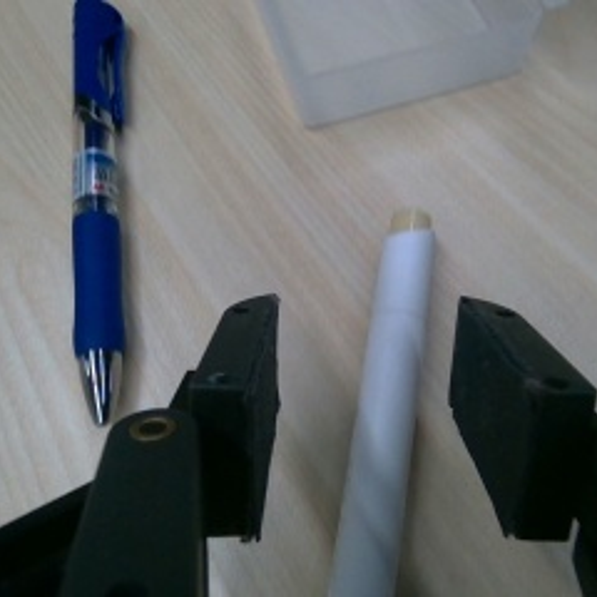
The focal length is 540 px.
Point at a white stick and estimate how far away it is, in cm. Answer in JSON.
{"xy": [394, 374], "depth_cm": 11.9}
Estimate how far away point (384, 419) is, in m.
0.115
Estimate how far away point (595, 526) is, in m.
0.065
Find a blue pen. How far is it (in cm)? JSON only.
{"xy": [95, 225], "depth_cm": 13.8}
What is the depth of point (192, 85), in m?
0.170
